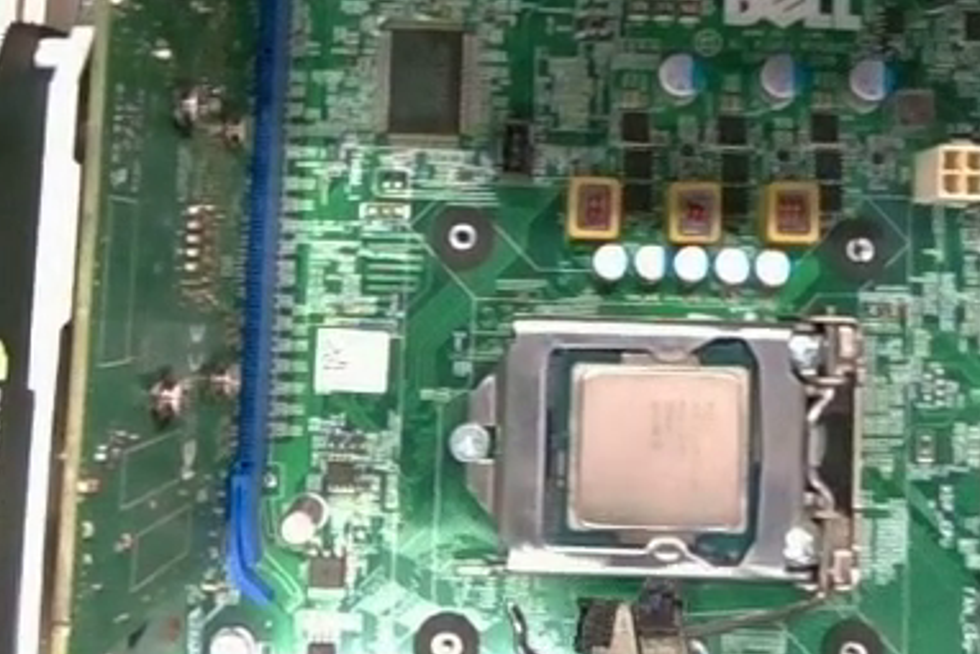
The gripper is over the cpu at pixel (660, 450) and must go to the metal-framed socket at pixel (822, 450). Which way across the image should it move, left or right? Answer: right
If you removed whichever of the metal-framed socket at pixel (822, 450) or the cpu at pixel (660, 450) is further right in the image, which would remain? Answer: the cpu
